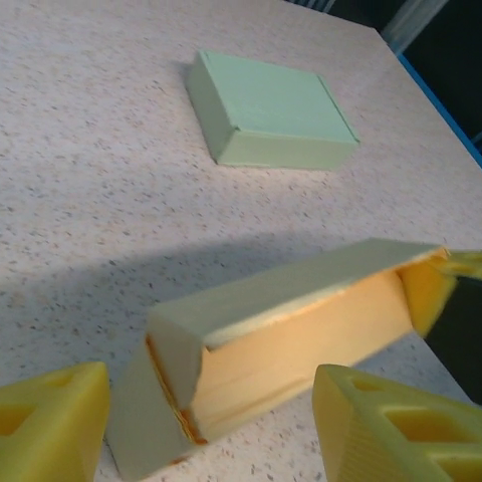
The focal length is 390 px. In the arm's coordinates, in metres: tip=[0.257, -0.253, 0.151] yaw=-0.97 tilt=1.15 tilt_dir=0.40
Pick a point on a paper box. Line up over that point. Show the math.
Paper box: at (258, 355)
Where the gripper would land: (96, 455)
Gap right in the picture ~ 0.033 m
Gap up in the picture ~ 0.022 m
Picture right, in the arm's axes = (cos(yaw), sin(yaw)) = (cos(-0.97), sin(-0.97)) = (0.565, -0.825)
Picture up, in the arm's axes = (-sin(yaw), cos(yaw)) = (0.825, 0.565)
Move = gap right * picture right + gap up * picture up = 0.033 * (0.565, -0.825) + 0.022 * (0.825, 0.565) = (0.037, -0.015) m
Target = tip + move = (0.257, -0.253) + (0.037, -0.015) = (0.294, -0.268) m
Distance to move = sqrt(0.037**2 + (-0.015)**2) = 0.040 m
Lined up before the move (within 0.02 m)? 0.040 >= 0.02, so no
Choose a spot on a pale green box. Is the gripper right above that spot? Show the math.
Pale green box: at (264, 114)
Where the gripper would land: (96, 455)
Gap right in the picture ~ 0.091 m
Gap up in the picture ~ 0.269 m
Picture right, in the arm's axes = (cos(yaw), sin(yaw)) = (cos(-0.97), sin(-0.97)) = (0.565, -0.825)
Picture up, in the arm's axes = (-sin(yaw), cos(yaw)) = (0.825, 0.565)
Move = gap right * picture right + gap up * picture up = 0.091 * (0.565, -0.825) + 0.269 * (0.825, 0.565) = (0.273, 0.077) m
Target = tip + move = (0.257, -0.253) + (0.273, 0.077) = (0.530, -0.176) m
Distance to move = sqrt(0.273**2 + 0.077**2) = 0.284 m
Lined up (within 0.02 m)? 0.284 >= 0.02, so no
